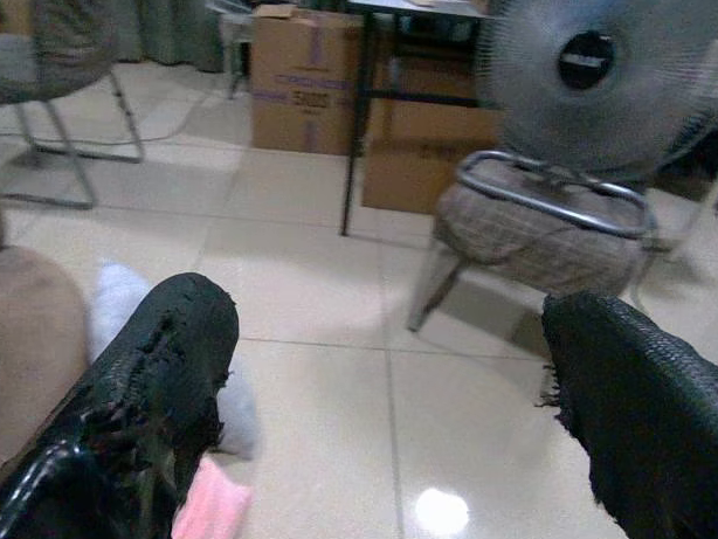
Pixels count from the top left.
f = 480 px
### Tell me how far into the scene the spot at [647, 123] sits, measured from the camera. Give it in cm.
88.5 centimeters.

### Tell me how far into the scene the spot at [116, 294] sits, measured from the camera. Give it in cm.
76.6 centimeters.

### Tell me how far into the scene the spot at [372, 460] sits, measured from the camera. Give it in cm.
96.3 centimeters.

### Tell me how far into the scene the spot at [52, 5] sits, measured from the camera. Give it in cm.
123.6 centimeters.

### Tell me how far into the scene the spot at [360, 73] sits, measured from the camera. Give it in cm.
129.0 centimeters.

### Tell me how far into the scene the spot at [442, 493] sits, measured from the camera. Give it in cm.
92.4 centimeters.

